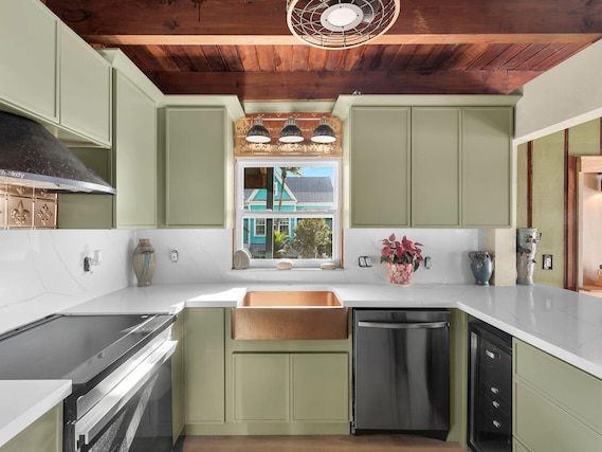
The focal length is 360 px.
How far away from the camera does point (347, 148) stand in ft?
8.86

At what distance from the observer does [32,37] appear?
131 centimetres

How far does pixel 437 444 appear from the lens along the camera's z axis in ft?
7.47

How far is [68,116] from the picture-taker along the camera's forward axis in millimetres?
1498

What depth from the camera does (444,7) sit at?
1957mm

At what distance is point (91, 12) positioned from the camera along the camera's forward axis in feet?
6.21

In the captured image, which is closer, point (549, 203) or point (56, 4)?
point (56, 4)

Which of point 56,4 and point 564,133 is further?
point 564,133

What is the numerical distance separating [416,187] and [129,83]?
1.98 m

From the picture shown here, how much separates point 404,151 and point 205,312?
176 cm

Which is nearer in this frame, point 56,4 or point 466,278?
point 56,4

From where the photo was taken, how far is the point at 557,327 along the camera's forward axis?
5.43 feet

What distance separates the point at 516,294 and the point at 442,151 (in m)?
1.09

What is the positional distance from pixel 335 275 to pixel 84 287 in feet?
5.82

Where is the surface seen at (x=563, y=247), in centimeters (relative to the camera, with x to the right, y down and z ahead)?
(209, 17, 292)

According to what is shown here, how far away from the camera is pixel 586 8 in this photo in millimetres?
2010

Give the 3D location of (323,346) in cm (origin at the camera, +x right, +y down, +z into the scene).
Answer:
(14, 76, 225)

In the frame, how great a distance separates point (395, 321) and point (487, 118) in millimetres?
1605

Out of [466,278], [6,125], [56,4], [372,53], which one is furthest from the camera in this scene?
[466,278]

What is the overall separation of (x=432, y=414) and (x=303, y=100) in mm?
2325

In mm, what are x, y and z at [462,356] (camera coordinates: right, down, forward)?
(987, 795, 2214)

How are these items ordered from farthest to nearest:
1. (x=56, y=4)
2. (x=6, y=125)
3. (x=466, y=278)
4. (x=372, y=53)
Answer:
1. (x=466, y=278)
2. (x=372, y=53)
3. (x=56, y=4)
4. (x=6, y=125)

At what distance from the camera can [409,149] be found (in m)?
2.60
